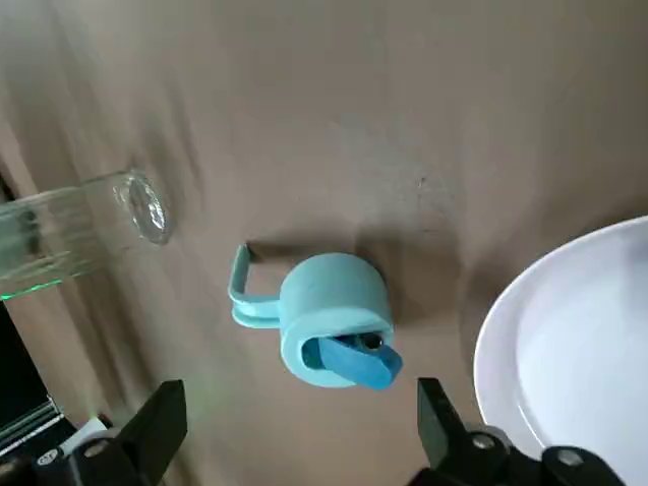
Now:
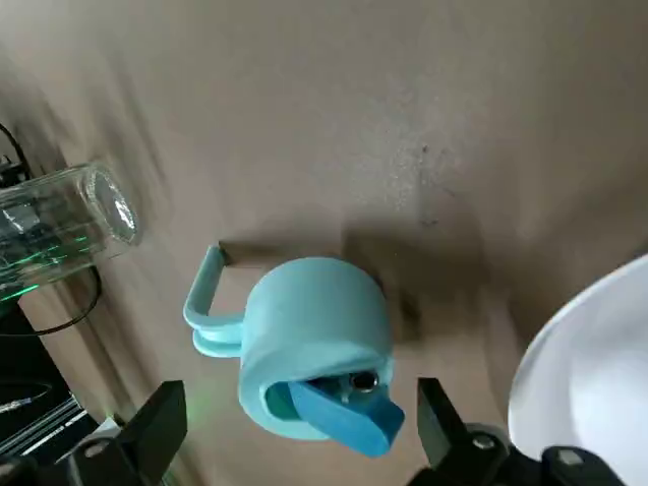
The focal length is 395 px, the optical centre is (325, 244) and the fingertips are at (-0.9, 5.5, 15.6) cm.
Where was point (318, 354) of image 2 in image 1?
[342, 318]
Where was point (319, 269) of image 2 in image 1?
[340, 261]
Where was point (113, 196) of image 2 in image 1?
[147, 200]
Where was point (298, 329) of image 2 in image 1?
[327, 301]
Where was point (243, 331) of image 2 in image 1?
[280, 307]
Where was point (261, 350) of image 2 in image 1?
[300, 315]
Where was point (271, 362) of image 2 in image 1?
[307, 323]
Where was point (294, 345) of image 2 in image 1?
[324, 311]
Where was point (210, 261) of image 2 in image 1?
[242, 256]
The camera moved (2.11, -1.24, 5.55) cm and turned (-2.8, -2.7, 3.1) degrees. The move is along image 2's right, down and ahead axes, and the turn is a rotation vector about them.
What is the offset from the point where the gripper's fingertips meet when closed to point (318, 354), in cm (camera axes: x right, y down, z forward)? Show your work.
In image 1: (342, 318)
Lens distortion: small
Without the rotation = (342, 318) rotated by (2.8, 2.7, -3.1) degrees = (364, 297)
Parallax in y = 297 - 354 = -57 px
Pixels from centre = 297 - 244 = 53 px
Depth = (focal length * move down - pixels from centre * move ahead) / parallax = (395 * (-1.24) - 53 * 5.55) / (-57) = (-489.8 - 294.15) / (-57) = -783.95 / (-57) = 13.8 cm
Right of the camera = (x - centre x) * depth / focal length = (318 - 325) * 13.8 / 395 = -0.2 cm
Down from the camera = (y - centre y) * depth / focal length = (354 - 244) * 13.8 / 395 = 3.8 cm
Offset = (right, down, depth) - fingertips = (-0.2, 3.8, 13.8) - (-0.9, 5.5, 15.6) = (0.7, -1.7, -1.8) cm
Between the fingers? maybe
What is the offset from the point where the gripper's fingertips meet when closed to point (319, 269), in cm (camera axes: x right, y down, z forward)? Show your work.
In image 1: (340, 261)
Lens distortion: small
Without the rotation = (340, 261) rotated by (2.8, 2.7, -3.1) degrees = (359, 240)
Parallax in x = 359 - 319 = 40 px
Pixels from centre = 359 - 325 = 34 px
Depth = (focal length * move right - pixels from centre * move ahead) / parallax = (395 * 2.11 - 34 * 5.55) / 40 = (833.45 - 188.7) / 40 = 644.75 / 40 = 16.1 cm
Right of the camera = (x - centre x) * depth / focal length = (319 - 325) * 16.1 / 395 = -0.2 cm
Down from the camera = (y - centre y) * depth / focal length = (269 - 244) * 16.1 / 395 = 1.0 cm
Offset = (right, down, depth) - fingertips = (-0.2, 1.0, 16.1) - (-0.9, 5.5, 15.6) = (0.7, -4.5, 0.5) cm
Between the fingers? no
